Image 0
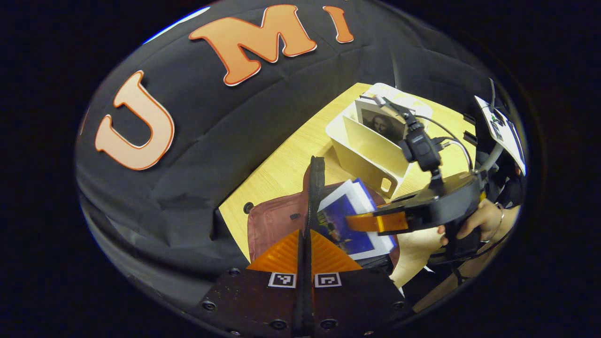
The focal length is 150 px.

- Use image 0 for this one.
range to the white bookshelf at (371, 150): 0.423 meters
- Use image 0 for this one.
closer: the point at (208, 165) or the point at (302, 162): the point at (208, 165)
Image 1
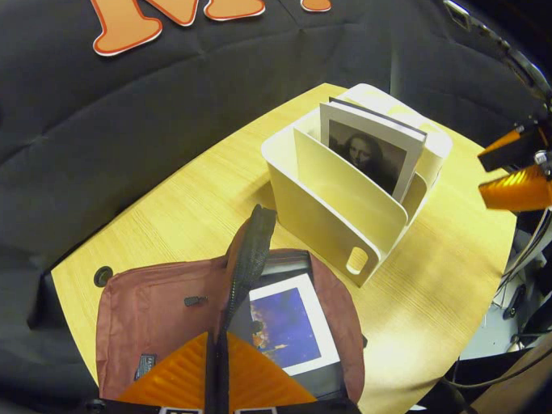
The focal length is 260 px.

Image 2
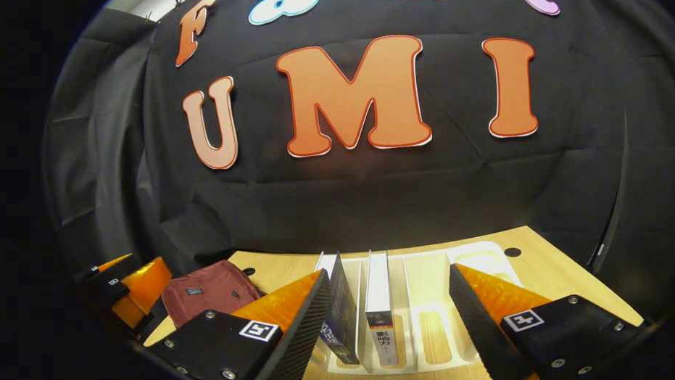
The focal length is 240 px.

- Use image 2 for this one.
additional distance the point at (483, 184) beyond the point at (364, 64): 0.099 meters
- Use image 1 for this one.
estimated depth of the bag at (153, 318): 0.294 meters
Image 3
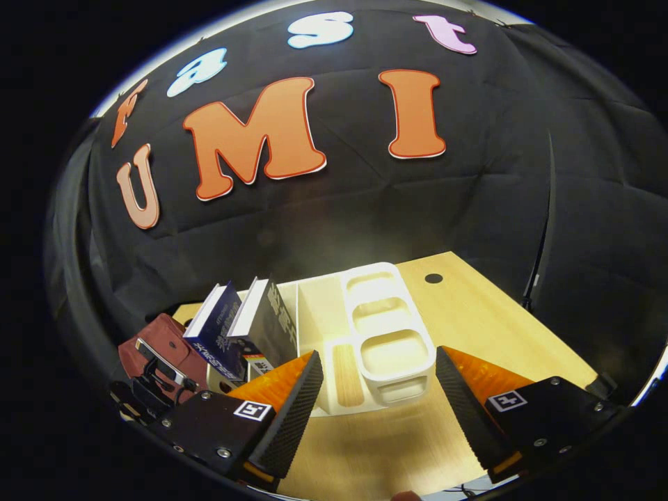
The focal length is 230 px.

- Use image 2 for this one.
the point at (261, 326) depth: 0.080 meters
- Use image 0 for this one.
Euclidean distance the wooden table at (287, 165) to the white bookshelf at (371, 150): 0.331 meters
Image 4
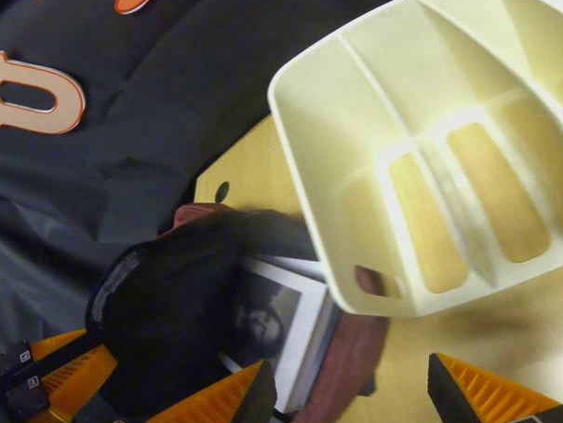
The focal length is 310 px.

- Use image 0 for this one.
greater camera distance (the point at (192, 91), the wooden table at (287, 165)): the wooden table at (287, 165)
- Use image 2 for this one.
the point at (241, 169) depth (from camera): 0.656 meters
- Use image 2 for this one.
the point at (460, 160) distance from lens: 0.528 meters
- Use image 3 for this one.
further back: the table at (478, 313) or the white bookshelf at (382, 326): the table
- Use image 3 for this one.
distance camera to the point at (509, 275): 0.712 meters
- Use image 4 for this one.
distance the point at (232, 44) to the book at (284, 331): 0.480 meters
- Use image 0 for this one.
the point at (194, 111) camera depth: 0.298 meters
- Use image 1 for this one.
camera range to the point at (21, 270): 0.353 meters
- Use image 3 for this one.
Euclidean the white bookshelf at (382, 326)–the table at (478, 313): 0.313 meters
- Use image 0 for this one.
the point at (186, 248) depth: 0.373 meters
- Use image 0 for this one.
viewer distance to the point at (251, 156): 0.570 meters
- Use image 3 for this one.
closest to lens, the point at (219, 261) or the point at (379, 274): the point at (379, 274)
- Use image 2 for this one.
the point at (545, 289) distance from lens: 0.346 meters
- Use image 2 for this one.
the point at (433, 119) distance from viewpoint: 0.487 meters
